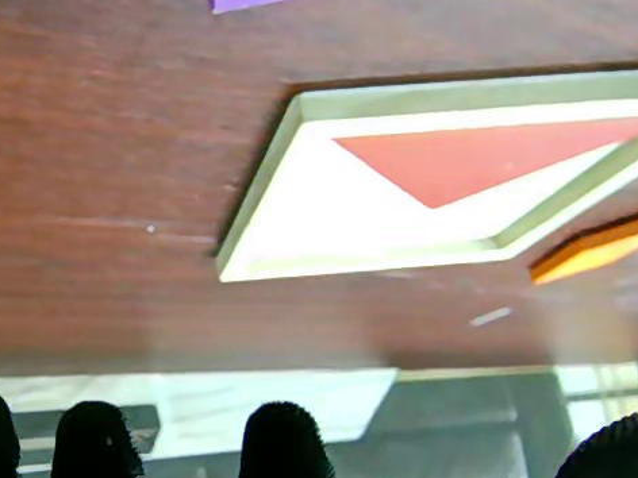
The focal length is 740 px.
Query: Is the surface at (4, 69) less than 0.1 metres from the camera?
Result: no
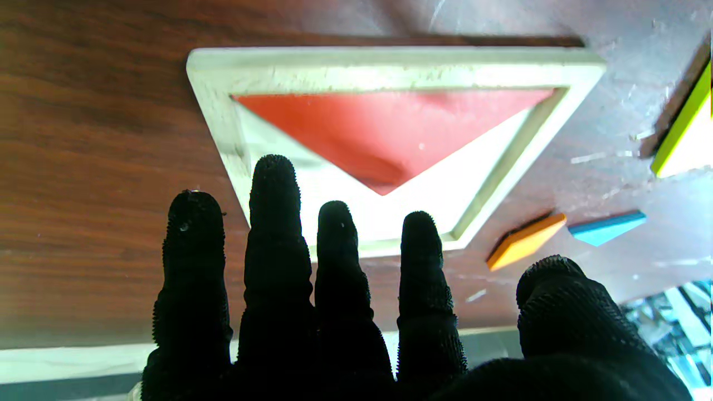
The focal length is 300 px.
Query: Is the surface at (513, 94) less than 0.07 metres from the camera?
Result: no
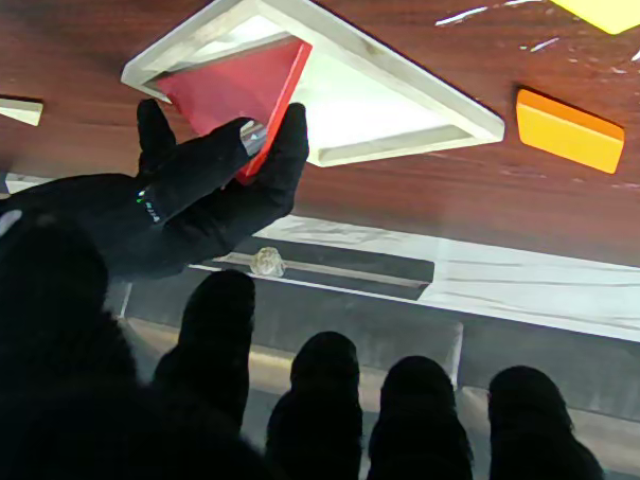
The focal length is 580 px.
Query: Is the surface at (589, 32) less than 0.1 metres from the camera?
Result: no
